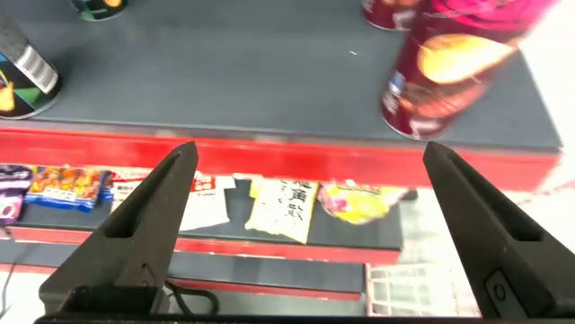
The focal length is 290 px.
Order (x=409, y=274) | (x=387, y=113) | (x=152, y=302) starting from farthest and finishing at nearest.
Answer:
(x=409, y=274) > (x=387, y=113) > (x=152, y=302)

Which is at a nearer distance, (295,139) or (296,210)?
(295,139)

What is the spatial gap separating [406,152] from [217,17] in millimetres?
260

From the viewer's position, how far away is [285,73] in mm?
294

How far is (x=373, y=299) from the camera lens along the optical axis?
937 millimetres

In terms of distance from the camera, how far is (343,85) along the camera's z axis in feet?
0.932

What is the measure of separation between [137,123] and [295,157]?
144 millimetres

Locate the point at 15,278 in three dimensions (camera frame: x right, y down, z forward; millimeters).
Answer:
(-984, 426, 1082)

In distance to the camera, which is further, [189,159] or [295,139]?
[295,139]

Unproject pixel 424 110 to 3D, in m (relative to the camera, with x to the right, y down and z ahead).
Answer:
(0.106, -0.039, 0.225)

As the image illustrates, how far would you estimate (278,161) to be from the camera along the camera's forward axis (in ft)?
0.870

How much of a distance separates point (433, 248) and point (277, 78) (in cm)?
108.1

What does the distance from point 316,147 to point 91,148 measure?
206 mm

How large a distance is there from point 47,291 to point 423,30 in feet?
0.709

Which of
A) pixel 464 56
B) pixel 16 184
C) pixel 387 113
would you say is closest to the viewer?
pixel 464 56

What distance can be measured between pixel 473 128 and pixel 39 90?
38.6cm

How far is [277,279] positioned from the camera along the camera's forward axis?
975mm

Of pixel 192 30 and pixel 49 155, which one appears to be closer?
pixel 49 155

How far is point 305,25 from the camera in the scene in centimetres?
33.3

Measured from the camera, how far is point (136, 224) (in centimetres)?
8.5

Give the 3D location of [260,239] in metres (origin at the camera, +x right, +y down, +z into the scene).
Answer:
(-0.053, 0.167, 0.634)

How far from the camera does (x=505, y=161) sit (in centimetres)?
25.3

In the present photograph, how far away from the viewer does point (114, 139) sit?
0.264 meters
